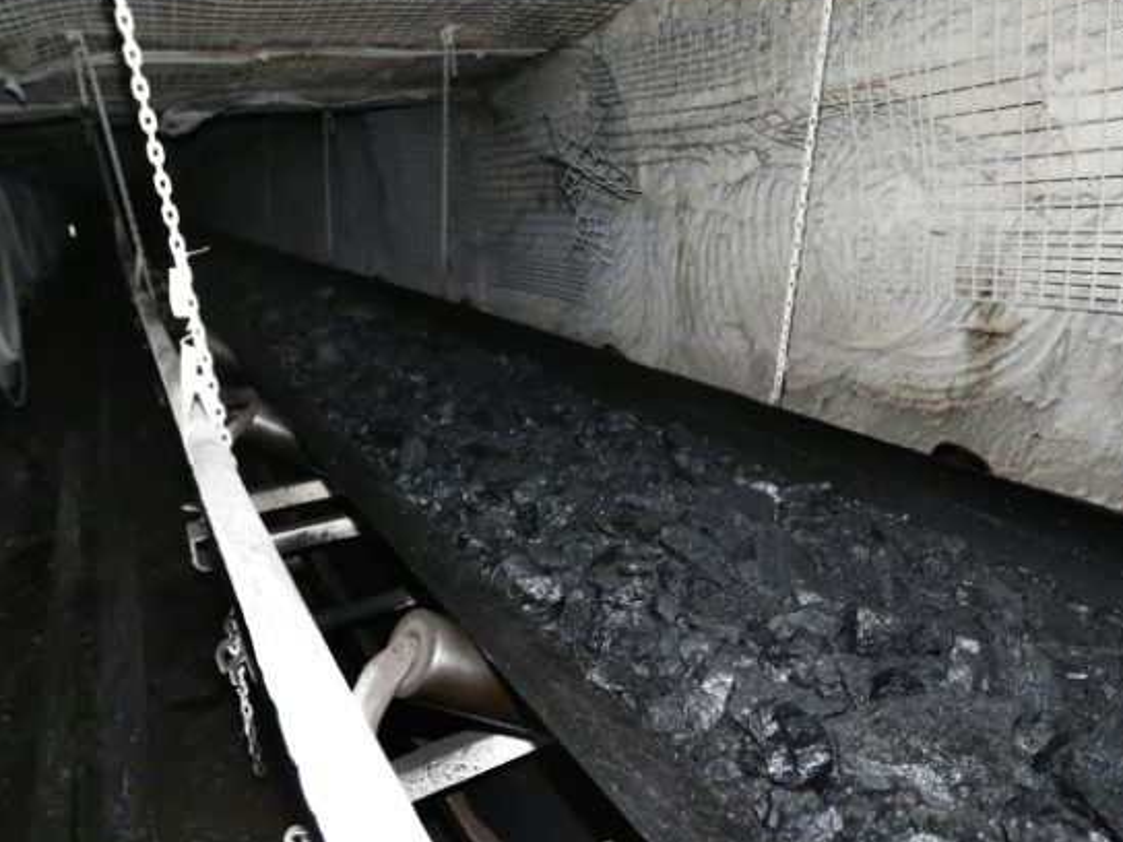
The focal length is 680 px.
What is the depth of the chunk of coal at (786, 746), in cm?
121.0
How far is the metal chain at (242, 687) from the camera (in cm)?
157.3
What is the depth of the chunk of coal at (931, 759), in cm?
117.7
